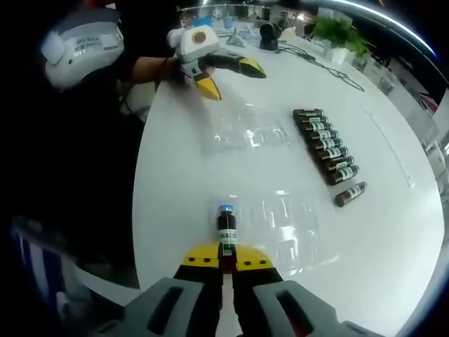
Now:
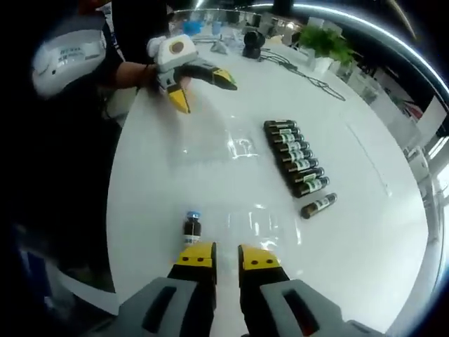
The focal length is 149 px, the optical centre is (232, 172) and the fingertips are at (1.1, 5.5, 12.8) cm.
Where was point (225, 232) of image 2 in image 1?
[261, 223]
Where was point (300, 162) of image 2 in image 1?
[332, 150]
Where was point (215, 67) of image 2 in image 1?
[240, 56]
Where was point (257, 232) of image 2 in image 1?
[293, 222]
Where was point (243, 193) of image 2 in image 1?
[277, 181]
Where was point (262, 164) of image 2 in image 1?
[294, 152]
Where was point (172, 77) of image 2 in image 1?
[198, 66]
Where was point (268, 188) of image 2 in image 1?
[302, 176]
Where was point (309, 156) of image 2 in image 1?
[339, 144]
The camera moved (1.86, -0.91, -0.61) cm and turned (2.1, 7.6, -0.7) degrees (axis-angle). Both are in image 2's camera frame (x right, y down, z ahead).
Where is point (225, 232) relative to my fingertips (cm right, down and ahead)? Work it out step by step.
In image 1: (261, 223)
Lens distortion: too large to triangulate
Estimated depth ≈ 16.0 cm
Right of the camera ≈ -0.7 cm
Down from the camera ≈ 6.9 cm
Offset = (right, down, depth) − fingertips = (-0.7, 6.9, 16.0) − (1.1, 5.5, 12.8) = (-1.8, 1.4, 3.2) cm
Would closing now pinch that exact spot? no
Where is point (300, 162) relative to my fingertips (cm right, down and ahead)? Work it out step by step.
In image 1: (332, 150)
Lens distortion: too large to triangulate
Estimated depth ≈ 20.7 cm
Right of the camera ≈ 10.2 cm
Down from the camera ≈ -1.5 cm
Offset = (right, down, depth) − fingertips = (10.2, -1.5, 20.7) − (1.1, 5.5, 12.8) = (9.1, -7.0, 7.9) cm
Would closing now pinch that exact spot? no
